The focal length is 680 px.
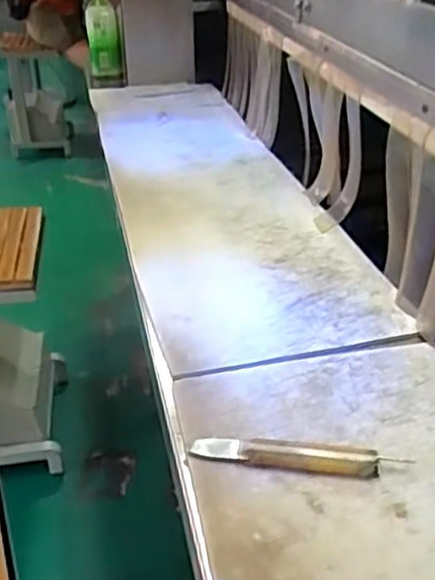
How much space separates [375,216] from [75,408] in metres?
1.009

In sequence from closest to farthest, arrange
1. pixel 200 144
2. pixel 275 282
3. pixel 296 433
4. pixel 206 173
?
1. pixel 296 433
2. pixel 275 282
3. pixel 206 173
4. pixel 200 144

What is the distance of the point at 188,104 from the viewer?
1.631 m

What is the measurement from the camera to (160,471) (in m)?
1.609

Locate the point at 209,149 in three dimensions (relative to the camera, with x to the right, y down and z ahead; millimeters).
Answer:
(-15, -279, 1355)

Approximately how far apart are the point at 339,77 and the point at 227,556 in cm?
71.1

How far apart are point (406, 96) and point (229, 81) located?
3.574 ft

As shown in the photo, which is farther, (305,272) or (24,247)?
(24,247)

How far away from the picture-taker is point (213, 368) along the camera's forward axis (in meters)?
0.706

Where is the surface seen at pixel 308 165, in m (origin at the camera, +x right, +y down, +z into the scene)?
(0.154, -0.210, 1.137)

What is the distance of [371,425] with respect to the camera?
2.045 ft

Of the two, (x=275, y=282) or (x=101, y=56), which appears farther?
(x=101, y=56)

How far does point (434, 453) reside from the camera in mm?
584

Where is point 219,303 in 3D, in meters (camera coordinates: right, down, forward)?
(0.003, 0.017, 0.825)

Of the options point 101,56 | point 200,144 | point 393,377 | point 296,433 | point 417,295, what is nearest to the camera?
point 296,433

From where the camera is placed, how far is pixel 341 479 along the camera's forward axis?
1.842 feet

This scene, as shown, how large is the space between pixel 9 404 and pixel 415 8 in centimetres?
119.8

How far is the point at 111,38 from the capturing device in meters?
1.826

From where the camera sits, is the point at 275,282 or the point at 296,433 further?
the point at 275,282

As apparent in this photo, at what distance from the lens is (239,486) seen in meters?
0.562

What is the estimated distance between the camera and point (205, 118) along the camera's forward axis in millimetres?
1530

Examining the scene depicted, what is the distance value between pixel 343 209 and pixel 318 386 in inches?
16.47

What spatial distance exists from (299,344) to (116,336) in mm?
1453
